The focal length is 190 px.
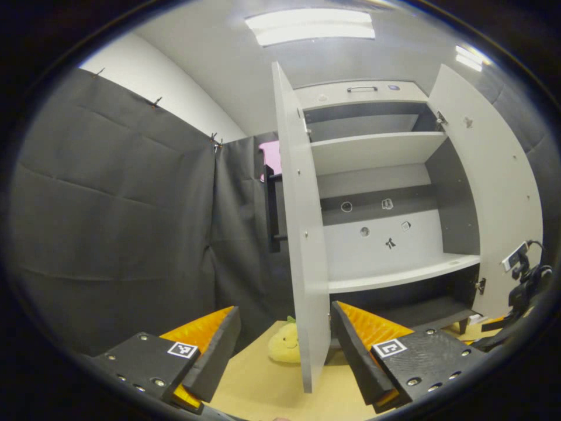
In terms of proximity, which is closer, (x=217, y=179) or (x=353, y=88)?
(x=353, y=88)

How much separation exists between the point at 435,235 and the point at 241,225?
0.88 metres

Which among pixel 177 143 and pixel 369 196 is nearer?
pixel 369 196

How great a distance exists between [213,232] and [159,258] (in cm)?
33.8

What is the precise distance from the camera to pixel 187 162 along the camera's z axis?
1040 mm

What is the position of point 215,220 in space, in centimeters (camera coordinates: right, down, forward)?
(-34.9, 5.8, 96.6)

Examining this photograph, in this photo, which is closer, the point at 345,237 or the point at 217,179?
the point at 345,237

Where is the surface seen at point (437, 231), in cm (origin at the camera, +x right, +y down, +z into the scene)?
(60.8, 8.8, 53.4)

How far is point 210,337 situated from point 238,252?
2.719 feet

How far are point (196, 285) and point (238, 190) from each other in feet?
1.99

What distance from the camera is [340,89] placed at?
58.8 cm

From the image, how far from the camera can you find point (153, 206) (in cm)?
80.4

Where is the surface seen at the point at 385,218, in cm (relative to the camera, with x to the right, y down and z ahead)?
(40.5, 3.3, 63.8)

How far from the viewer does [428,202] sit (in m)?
0.58

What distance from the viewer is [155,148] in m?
0.86

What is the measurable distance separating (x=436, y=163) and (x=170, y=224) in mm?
1318

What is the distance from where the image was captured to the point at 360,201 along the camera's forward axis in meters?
0.69

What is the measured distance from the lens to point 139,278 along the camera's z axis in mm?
609

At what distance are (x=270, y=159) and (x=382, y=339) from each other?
939 mm

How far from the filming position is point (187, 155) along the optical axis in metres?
1.07

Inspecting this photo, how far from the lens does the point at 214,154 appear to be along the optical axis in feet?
3.51
